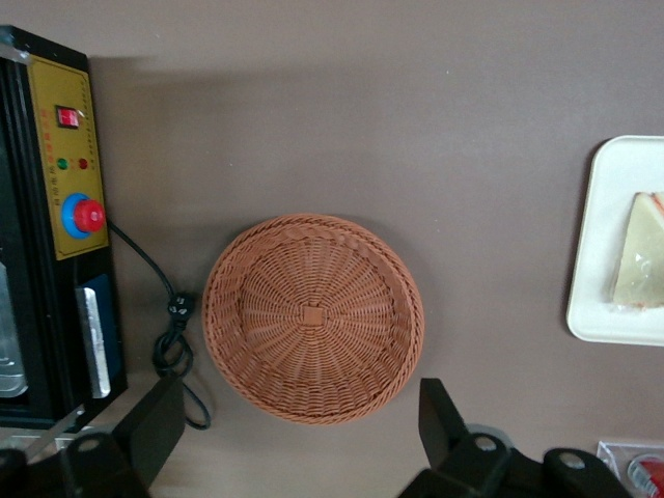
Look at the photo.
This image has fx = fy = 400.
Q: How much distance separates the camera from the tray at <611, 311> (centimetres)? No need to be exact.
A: 53
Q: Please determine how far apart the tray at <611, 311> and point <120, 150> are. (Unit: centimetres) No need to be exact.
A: 70
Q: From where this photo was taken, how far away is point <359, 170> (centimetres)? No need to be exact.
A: 53
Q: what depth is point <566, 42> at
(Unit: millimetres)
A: 472
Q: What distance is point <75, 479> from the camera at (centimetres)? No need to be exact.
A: 9
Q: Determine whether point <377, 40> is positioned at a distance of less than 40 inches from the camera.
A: Yes
